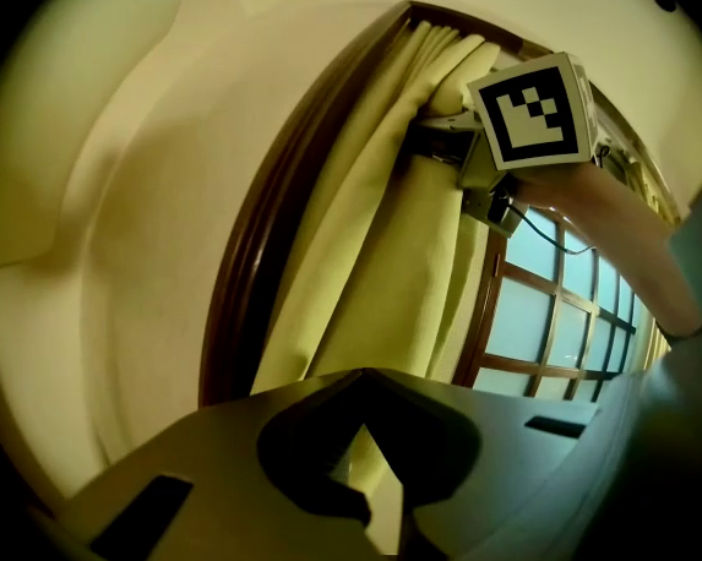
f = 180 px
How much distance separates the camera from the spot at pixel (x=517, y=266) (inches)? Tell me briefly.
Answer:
I'd say 17.2 inches.
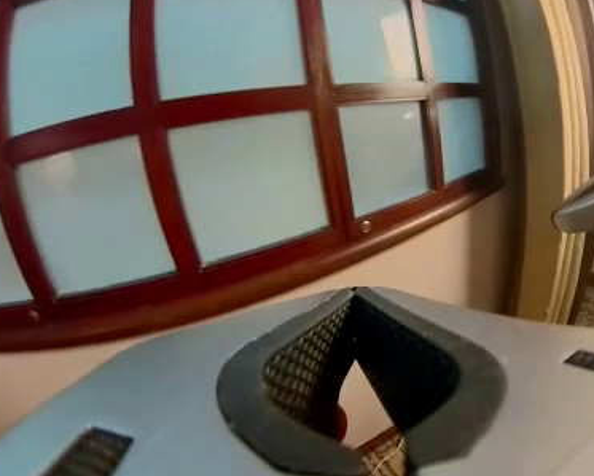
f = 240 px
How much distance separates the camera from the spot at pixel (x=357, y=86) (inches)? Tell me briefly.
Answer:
I'd say 14.4 inches.
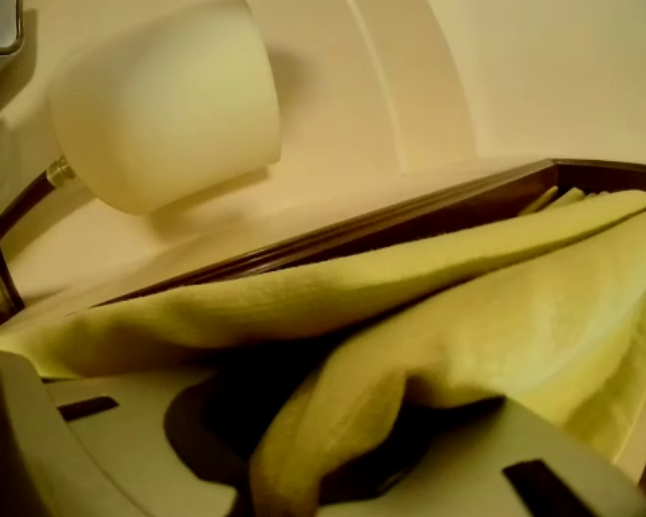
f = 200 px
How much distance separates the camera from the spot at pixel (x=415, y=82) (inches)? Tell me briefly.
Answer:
I'd say 28.1 inches.
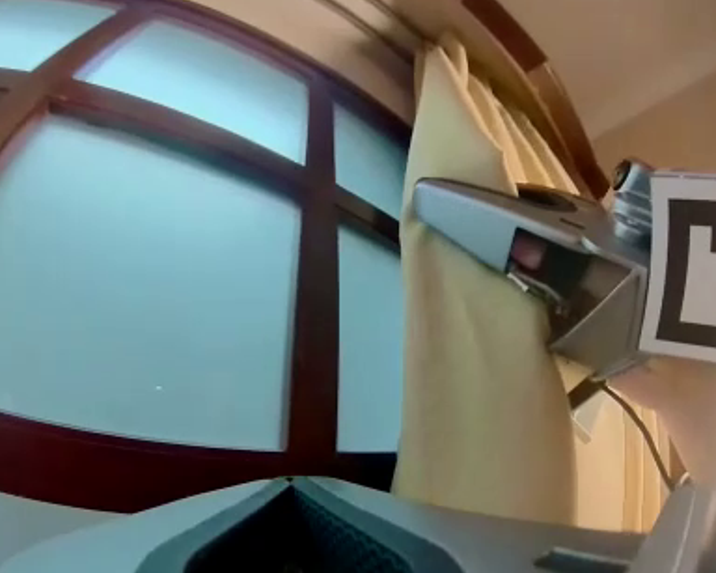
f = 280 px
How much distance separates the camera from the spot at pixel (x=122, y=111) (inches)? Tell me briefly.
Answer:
I'd say 6.7 inches.
